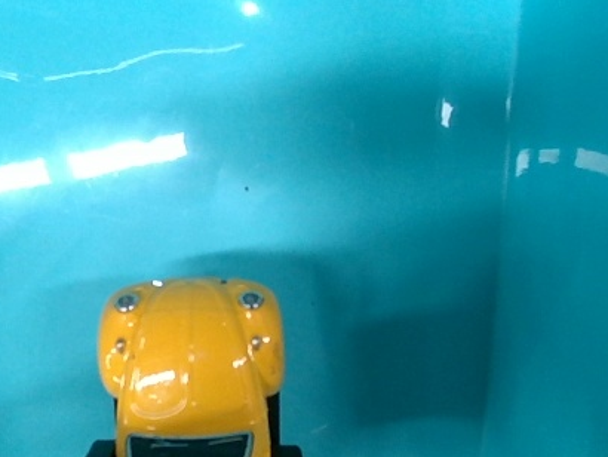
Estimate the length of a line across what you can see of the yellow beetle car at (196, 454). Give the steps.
Real size ≈ 3.8 cm
Endpoints: (116, 454), (275, 454)
Apparent size = 275 − 116 = 159 px
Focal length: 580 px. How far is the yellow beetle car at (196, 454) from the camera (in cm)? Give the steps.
Distance = focal length × real size / apparent size = 580 × 3.8 / 159 = 13.9 cm
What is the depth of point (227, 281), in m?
0.16
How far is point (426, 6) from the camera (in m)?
0.17
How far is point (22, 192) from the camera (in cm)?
19.7
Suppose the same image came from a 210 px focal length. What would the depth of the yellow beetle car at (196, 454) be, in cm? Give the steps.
Distance = focal length × real size / apparent size = 210 × 3.8 / 159 = 5.0 cm
